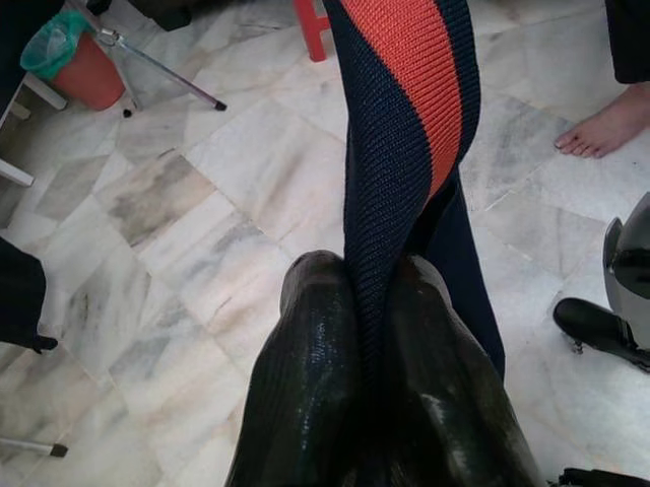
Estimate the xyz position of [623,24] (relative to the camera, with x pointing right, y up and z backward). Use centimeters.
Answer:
(44.1, 32.8, -61.8)

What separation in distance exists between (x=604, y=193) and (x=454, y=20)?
0.883m

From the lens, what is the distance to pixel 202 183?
1167mm

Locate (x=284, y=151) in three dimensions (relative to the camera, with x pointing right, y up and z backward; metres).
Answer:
(-0.121, 0.244, -1.102)

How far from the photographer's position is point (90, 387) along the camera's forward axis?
100.6 cm

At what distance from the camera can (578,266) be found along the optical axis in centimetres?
74.9

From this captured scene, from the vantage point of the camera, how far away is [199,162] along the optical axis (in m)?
1.208

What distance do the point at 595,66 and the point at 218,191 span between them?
37.89 inches

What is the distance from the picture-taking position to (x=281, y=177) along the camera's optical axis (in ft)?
3.509

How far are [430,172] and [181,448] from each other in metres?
0.971

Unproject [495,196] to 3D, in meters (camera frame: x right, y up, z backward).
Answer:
(0.351, 0.098, -0.871)

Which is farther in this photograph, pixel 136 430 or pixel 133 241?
pixel 133 241

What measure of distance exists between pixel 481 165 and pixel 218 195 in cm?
67.8

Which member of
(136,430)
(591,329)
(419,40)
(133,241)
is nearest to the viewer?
(419,40)

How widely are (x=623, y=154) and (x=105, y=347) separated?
1.259m

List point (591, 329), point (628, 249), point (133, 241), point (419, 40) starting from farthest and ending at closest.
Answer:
point (133, 241)
point (591, 329)
point (628, 249)
point (419, 40)

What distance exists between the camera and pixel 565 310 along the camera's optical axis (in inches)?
27.33

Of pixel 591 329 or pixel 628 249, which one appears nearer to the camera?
pixel 628 249

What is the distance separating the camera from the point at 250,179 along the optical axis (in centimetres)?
110.7

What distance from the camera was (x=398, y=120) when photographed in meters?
0.070

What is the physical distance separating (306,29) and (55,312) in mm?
1068

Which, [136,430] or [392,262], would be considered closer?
[392,262]

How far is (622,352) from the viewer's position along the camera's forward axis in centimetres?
64.5
